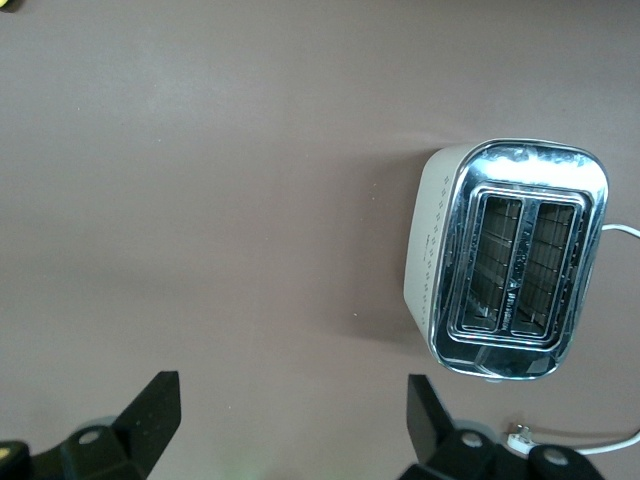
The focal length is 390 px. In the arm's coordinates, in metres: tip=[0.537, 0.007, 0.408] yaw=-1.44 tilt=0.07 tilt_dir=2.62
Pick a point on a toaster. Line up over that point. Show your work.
Toaster: pixel (515, 269)
Where the gripper would land: (323, 235)
Error right in the image ≈ 0.200 m
Error up in the image ≈ -0.009 m
Image right, in the arm's axes = (cos(yaw), sin(yaw)) = (cos(-1.44), sin(-1.44)) = (0.130, -0.991)
Image up, in the arm's axes = (-sin(yaw), cos(yaw)) = (0.991, 0.130)
Move = error right × image right + error up × image up = 0.200 × (0.130, -0.991) + (-0.009) × (0.991, 0.130) = (0.017, -0.199) m
Target = tip + move = (0.537, 0.007) + (0.017, -0.199) = (0.554, -0.192) m
Distance to move = √(0.017² + (-0.199)²) = 0.200 m
Lined up before the move (within 0.02 m)? 0.200 ≥ 0.02, so no
